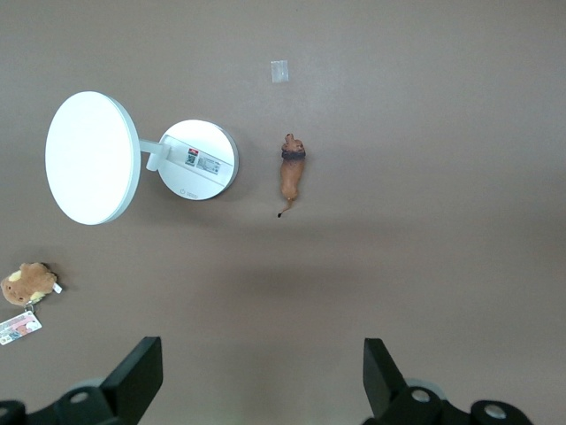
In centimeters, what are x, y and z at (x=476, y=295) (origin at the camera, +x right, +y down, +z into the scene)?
(31.3, 13.0, 55.9)

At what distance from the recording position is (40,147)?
545 mm

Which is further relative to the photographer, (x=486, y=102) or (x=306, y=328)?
(x=306, y=328)

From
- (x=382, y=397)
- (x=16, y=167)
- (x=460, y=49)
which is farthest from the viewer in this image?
(x=16, y=167)

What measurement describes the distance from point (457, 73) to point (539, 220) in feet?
0.860

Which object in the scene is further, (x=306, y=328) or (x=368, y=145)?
(x=306, y=328)

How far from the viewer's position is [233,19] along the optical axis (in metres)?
0.495

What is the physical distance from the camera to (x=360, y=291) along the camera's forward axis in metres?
0.567

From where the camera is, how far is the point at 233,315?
58.6 centimetres

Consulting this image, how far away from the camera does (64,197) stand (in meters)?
0.317

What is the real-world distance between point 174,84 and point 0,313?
51.2 centimetres

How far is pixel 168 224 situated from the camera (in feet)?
1.837

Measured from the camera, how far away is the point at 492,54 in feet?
1.602

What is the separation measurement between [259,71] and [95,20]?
0.254 meters

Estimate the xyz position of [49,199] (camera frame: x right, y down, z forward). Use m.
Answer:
(-0.389, -0.028, 0.561)

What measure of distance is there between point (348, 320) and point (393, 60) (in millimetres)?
414

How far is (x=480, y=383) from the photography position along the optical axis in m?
0.588

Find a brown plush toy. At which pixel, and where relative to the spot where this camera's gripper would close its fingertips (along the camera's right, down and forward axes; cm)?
[29,283], offset (-41.0, 4.8, 39.3)
